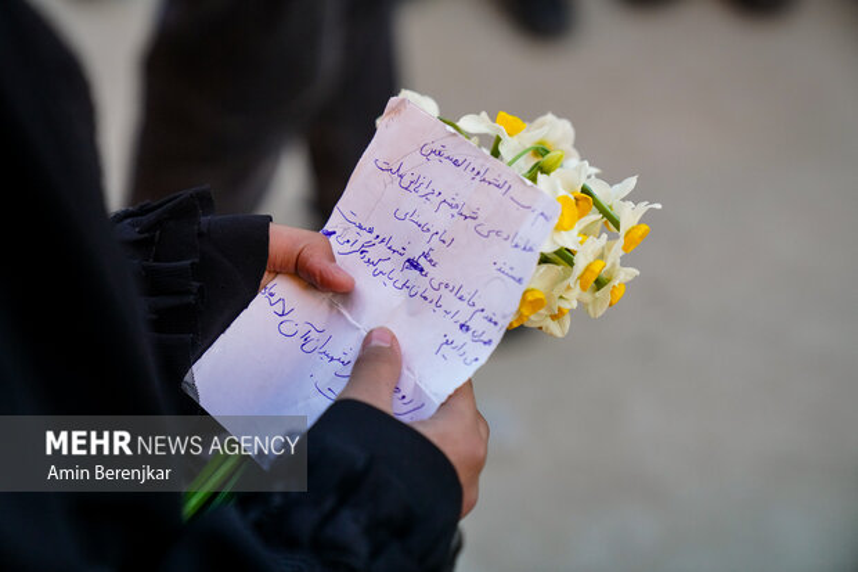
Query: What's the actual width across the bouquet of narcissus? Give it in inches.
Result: Looks like 4.1 in.
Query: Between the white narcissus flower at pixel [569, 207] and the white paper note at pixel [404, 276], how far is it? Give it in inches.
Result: It comes to 3.4 in.
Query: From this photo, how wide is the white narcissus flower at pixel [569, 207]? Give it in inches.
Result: Maybe 1.5 in.
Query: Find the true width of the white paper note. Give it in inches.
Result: Roughly 4.0 in.
